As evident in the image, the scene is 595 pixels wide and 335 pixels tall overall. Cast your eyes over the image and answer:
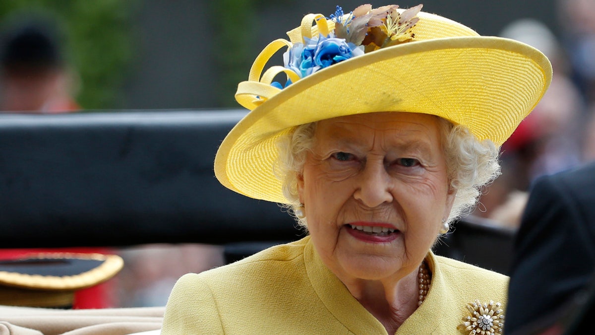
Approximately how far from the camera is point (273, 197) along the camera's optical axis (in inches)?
212

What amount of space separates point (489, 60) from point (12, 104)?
229 inches

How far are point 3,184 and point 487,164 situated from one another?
8.79 feet

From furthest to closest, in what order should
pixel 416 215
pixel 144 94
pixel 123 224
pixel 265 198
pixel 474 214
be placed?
pixel 144 94, pixel 474 214, pixel 123 224, pixel 265 198, pixel 416 215

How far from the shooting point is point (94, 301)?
760 centimetres

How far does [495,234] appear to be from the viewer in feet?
25.3

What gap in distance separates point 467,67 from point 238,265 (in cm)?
101

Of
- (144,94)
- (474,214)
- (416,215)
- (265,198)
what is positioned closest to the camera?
(416,215)

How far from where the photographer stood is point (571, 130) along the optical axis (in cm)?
1067

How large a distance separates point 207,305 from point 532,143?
6.10m

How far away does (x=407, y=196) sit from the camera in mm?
4379

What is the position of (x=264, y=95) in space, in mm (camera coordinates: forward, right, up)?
(4145, -85, 182)

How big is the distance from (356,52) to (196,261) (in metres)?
6.19

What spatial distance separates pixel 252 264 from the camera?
4.75m

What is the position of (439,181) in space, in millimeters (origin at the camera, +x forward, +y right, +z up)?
(4543, 392, -40)

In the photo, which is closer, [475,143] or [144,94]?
[475,143]

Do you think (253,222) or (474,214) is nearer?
(253,222)

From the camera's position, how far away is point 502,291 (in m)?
5.14

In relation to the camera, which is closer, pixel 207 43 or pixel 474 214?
pixel 474 214

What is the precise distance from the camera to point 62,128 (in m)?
7.00

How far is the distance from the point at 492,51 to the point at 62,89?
5.83 metres

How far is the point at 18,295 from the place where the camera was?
6.07 meters

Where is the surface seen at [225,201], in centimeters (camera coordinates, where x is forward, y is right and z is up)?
(732, -32, -15)
